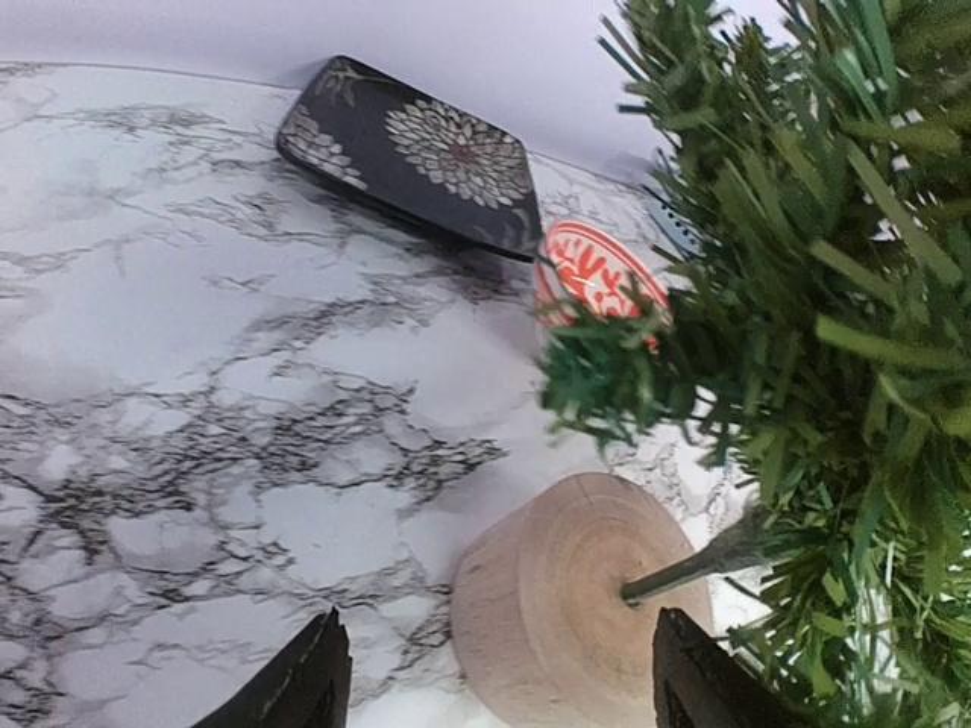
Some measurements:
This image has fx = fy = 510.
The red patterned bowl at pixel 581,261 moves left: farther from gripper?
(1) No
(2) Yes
(1)
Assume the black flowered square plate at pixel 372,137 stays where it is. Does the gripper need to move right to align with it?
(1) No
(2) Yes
(1)
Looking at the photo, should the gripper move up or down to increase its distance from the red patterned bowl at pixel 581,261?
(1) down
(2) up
(1)
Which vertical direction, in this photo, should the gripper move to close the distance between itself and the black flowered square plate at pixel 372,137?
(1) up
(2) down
(1)
